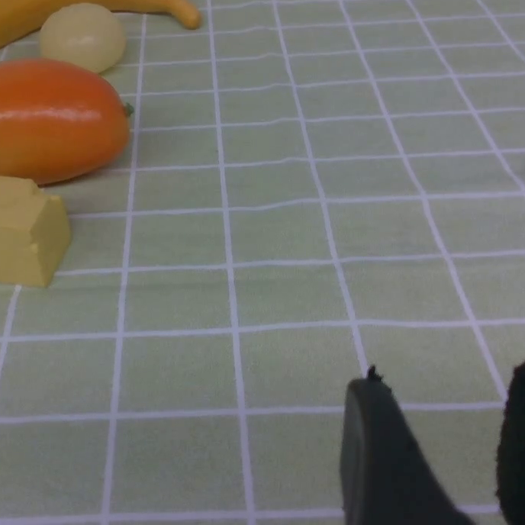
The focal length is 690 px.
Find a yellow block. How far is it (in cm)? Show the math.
Location: (11, 222)
Edges: (7, 283), (19, 178)
Span in pixels = √((19 - 7)² + (283 - 178)²) = 106 px
Actual span ≈ 4.8 cm
Distance = focal length × actual span / span in pixels = 690 × 4.8 / 106 = 31.2 cm
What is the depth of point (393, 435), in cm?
9.0
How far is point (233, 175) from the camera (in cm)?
36.9
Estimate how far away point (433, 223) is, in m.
0.332
